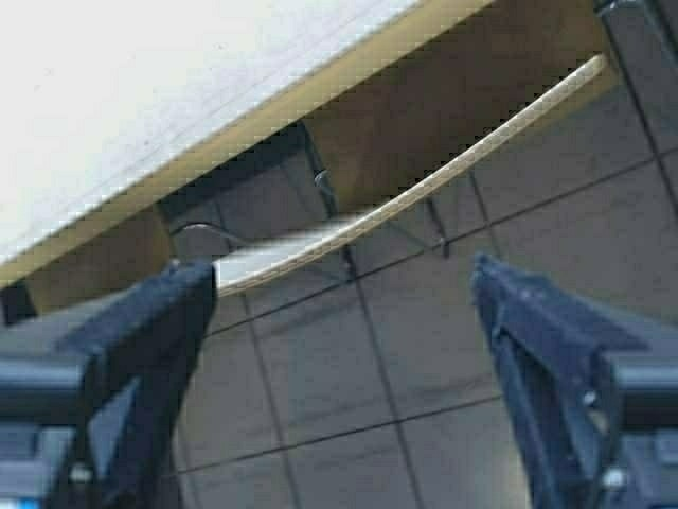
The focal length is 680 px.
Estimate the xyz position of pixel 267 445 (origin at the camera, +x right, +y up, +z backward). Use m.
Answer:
(-0.216, -0.436, -1.442)

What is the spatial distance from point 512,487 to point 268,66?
977 mm

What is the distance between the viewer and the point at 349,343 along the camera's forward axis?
1.326m

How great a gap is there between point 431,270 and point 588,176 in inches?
12.51

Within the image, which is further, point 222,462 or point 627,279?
point 222,462

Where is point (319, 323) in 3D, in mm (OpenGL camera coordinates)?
(-100, -168, -1350)

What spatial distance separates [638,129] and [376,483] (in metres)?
0.808

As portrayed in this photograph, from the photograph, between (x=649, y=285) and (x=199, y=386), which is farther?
(x=199, y=386)

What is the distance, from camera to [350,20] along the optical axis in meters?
0.449

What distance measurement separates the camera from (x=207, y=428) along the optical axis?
59.24 inches

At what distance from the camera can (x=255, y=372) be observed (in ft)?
4.687

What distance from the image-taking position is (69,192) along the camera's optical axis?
595 millimetres

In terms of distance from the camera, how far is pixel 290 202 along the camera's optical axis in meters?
1.333

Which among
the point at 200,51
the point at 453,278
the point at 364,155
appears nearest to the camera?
the point at 200,51

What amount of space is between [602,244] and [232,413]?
33.19 inches

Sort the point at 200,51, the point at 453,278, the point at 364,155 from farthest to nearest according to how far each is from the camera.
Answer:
the point at 453,278 > the point at 364,155 > the point at 200,51

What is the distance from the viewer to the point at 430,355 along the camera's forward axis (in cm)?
125.6

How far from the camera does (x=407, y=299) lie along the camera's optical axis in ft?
4.139

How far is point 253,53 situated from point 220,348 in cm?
106.3

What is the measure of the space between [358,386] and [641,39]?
783mm

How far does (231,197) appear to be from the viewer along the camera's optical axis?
139.1cm

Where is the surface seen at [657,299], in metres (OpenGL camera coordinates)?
(0.443, -0.096, -1.066)
